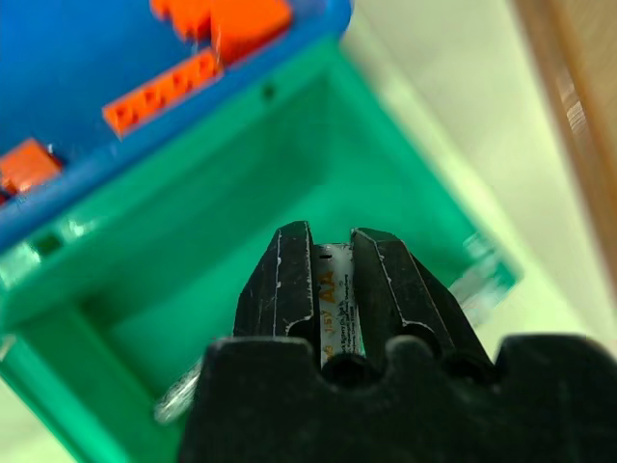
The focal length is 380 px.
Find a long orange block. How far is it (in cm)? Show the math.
Position in the image: (140, 105)
Edges: (109, 124), (215, 57)
Span in the image = √((215 − 109)² + (124 − 57)²) = 125 px
Physical span ≈ 5.9 cm
Distance = focal length × physical span ÷ span in the image = 380 × 5.9 ÷ 125 = 17.9 cm
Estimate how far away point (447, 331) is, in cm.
6.5
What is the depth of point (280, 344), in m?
0.060
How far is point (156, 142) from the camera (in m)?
0.121
